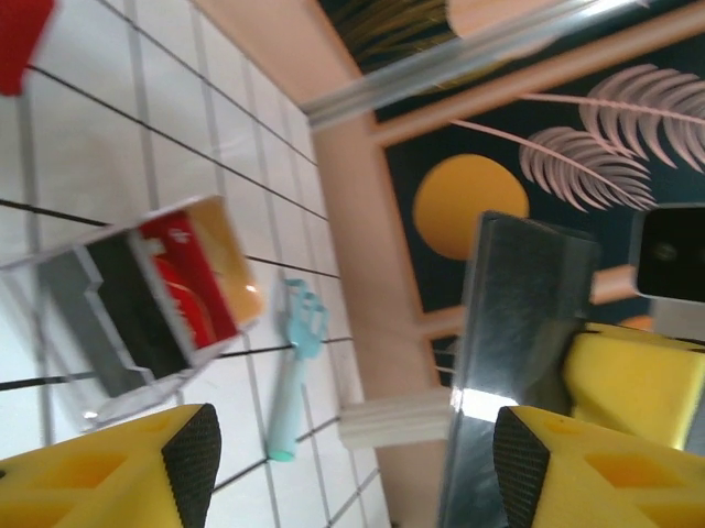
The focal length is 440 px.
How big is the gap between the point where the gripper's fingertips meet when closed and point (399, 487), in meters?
0.69

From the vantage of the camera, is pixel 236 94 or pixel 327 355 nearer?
pixel 236 94

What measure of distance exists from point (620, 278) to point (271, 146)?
54.1cm

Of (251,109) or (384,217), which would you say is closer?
(251,109)

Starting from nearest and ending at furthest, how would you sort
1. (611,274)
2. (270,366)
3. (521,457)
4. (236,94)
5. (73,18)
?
(521,457) → (73,18) → (270,366) → (236,94) → (611,274)

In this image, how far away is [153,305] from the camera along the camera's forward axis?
0.25m

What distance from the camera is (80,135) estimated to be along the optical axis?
0.30 metres

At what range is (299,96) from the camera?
75.4cm

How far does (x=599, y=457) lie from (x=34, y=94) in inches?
13.66

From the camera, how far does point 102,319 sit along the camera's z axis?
0.24 m

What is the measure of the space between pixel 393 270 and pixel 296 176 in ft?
0.76

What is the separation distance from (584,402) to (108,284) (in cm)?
23.5

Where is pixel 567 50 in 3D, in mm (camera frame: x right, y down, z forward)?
(354, -353, 702)

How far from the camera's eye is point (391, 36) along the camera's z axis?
68.5 centimetres

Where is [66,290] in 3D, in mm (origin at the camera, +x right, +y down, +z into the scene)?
(-158, 14, 241)

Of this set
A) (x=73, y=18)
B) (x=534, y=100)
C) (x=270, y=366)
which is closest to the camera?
(x=73, y=18)

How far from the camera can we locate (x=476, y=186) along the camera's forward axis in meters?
0.73

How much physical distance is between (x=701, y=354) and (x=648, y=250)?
8.6cm

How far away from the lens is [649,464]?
68 mm

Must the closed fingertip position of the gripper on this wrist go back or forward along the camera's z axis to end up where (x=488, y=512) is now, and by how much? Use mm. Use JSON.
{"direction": "forward", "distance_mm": 27}

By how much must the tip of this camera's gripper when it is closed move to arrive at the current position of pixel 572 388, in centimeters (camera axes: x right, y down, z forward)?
(6.6, 0.3, 3.9)

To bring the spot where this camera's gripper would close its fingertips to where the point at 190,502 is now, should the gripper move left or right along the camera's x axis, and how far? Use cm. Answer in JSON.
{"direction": "left", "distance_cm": 3.1}

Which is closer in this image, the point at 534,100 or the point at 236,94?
the point at 236,94

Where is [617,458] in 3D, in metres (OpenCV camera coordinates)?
(0.044, 0.031, 0.071)

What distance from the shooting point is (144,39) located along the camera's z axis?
15.57 inches

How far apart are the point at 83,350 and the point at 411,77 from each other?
692mm

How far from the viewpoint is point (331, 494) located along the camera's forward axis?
0.50 meters
